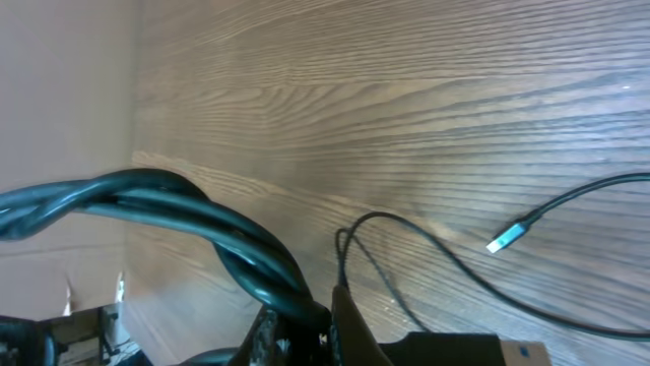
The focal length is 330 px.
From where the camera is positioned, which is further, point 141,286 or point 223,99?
point 141,286

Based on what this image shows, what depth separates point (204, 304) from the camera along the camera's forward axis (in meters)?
0.540

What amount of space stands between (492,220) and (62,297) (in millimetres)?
864

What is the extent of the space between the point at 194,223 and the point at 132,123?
811mm

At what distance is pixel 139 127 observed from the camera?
738mm

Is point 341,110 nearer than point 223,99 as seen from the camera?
Yes

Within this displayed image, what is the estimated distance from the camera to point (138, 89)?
747 mm

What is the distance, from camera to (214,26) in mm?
532

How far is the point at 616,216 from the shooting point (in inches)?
8.14

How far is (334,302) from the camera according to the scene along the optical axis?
8.1cm

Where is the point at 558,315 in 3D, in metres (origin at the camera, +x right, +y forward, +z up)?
(0.163, 0.226, -0.093)

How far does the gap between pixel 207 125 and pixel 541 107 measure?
1.519 feet

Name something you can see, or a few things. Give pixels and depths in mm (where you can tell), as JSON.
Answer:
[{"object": "silver plug", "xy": [505, 239], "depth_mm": 248}, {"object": "twisted strand", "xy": [193, 207]}]

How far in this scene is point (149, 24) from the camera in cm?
71.4

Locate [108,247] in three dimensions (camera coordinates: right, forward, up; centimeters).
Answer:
(-50.1, 76.6, -15.5)

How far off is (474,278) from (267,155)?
0.284 meters

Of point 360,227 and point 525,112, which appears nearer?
point 525,112

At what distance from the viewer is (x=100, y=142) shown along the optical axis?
73.1 centimetres
